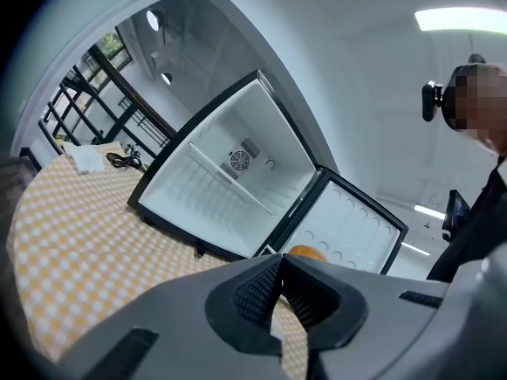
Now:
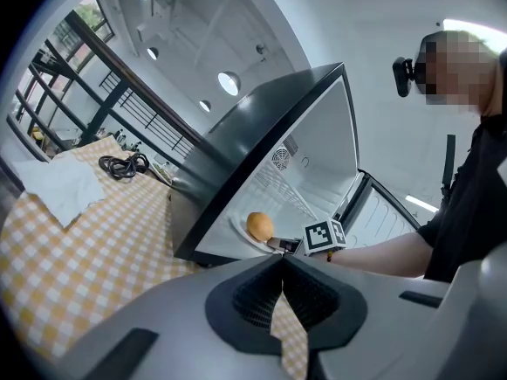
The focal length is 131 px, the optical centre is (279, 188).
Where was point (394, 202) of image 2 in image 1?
[365, 198]
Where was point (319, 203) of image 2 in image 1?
[278, 200]
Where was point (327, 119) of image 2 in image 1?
[266, 119]
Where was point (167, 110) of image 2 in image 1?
[169, 129]
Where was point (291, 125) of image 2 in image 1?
[200, 121]
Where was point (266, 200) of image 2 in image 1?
[231, 197]
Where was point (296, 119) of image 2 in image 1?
[204, 117]
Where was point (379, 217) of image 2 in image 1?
[343, 212]
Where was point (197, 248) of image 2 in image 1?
[140, 201]
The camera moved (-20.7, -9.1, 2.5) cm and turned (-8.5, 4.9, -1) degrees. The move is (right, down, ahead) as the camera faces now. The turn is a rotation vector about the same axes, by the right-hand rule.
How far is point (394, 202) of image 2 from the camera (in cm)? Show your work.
Same point in image 1: (365, 198)
Lens distortion: too large to triangulate
Estimated depth ≈ 44.2 cm
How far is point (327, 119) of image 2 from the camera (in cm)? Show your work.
Same point in image 1: (266, 119)
Lens distortion: too large to triangulate
Estimated depth ≈ 33.8 cm
